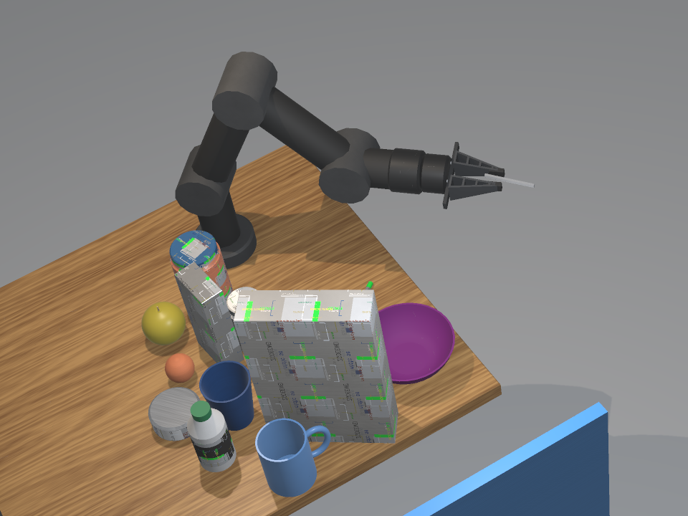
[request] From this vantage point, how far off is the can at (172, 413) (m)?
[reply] 2.32 metres
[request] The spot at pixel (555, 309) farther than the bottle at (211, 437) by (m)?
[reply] 1.31 metres
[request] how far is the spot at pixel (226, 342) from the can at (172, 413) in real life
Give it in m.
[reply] 0.14 metres
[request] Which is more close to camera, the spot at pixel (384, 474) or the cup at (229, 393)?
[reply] the cup at (229, 393)
